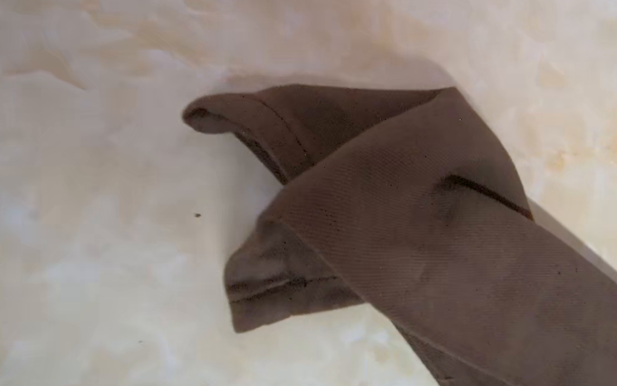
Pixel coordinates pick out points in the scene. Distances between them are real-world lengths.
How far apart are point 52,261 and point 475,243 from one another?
0.570 ft

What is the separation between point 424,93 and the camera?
207mm

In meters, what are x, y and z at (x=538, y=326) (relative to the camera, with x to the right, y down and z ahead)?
(0.115, 0.063, 0.184)

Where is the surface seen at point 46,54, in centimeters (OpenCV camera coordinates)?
(-10.2, -5.2, 19.2)

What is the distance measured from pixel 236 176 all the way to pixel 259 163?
1.1cm

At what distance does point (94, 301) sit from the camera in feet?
0.603

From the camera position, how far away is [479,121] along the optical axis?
0.195 metres

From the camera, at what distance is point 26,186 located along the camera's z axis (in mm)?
186

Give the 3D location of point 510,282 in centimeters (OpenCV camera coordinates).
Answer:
(9.8, 4.0, 18.1)

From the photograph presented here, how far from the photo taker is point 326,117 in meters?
0.187

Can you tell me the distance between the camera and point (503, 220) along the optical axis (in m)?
0.185

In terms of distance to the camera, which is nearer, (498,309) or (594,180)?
(498,309)

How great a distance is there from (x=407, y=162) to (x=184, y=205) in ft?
0.321

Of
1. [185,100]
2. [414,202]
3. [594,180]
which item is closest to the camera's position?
[414,202]

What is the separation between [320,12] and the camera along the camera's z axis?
0.682 feet

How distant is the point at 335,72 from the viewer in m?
0.205

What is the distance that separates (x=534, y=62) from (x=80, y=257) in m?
0.244

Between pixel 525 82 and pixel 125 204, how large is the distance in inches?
8.31

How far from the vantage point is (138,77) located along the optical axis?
195 mm

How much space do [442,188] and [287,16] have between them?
0.108 metres

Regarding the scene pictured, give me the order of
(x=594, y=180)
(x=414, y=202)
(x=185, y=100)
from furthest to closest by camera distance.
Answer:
(x=594, y=180) > (x=185, y=100) > (x=414, y=202)

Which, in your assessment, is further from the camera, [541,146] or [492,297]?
[541,146]

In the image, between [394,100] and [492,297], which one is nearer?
[492,297]
